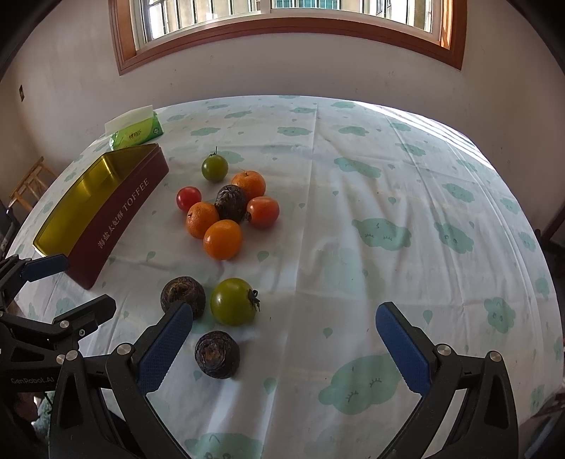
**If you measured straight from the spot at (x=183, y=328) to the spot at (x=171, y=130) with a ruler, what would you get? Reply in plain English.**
~508 mm

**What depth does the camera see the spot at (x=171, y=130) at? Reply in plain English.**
It's 432 mm away.

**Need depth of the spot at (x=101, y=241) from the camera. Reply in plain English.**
It's 193 mm away.

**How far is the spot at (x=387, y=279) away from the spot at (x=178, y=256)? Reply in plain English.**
I'd say 208 mm.

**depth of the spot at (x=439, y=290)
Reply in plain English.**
Depth: 172 mm.

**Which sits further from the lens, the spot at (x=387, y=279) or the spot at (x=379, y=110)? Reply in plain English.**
The spot at (x=379, y=110), I'd say.

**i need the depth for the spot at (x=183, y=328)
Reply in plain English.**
I'd estimate 97 mm.

